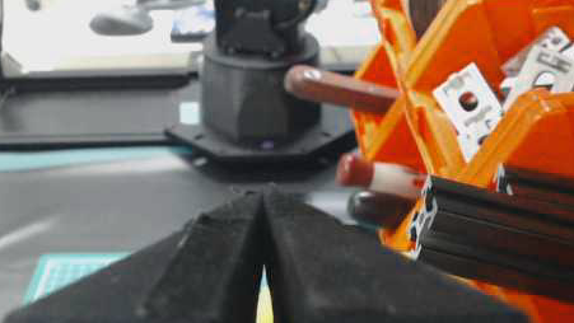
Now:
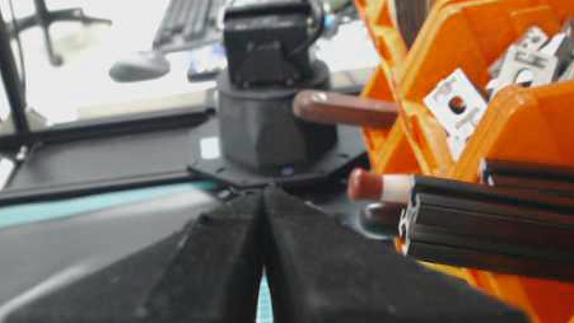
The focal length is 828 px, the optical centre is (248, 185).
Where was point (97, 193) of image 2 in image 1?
[69, 149]
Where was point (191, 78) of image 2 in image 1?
[174, 38]
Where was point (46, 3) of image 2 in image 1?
out of view
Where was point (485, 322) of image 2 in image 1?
on the gripper
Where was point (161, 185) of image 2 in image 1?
[136, 146]
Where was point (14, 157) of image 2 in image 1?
out of view
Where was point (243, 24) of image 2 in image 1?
out of view
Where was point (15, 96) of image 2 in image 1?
out of view
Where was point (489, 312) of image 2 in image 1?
on the gripper
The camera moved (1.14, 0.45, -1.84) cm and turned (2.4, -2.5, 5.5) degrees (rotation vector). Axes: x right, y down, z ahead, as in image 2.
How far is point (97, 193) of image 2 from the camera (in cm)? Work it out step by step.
In image 1: (69, 149)
Lens distortion: small
Without the rotation = (69, 149) rotated by (-2.4, 2.5, -5.5) degrees = (106, 199)
Parallax in x = 106 - 97 = 9 px, too small to triangulate
Depth by eye: about 80.4 cm
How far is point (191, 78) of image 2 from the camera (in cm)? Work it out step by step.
In image 1: (174, 38)
Lens distortion: small
Without the rotation = (174, 38) rotated by (-2.4, 2.5, -5.5) degrees = (199, 80)
Parallax in x = 199 - 191 = 8 px, too small to triangulate
Depth by eye: about 112.3 cm
